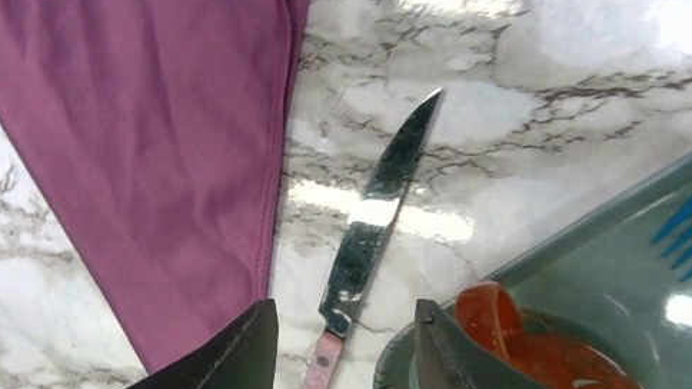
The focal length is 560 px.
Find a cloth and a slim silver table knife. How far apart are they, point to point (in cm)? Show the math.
Cloth: at (123, 25), depth ≈ 26.0 cm
Slim silver table knife: at (371, 222), depth ≈ 24.0 cm
Gap across the image ≈ 14.8 cm
Depth gap = 26.0 − 24.0 = 2.0 cm
Total distance = √(gap across the image² + depth gap²) = √(14.8² + 2.0²) = 14.9 cm
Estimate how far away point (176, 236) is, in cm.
28.5
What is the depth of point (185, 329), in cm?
30.2
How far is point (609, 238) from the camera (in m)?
0.200
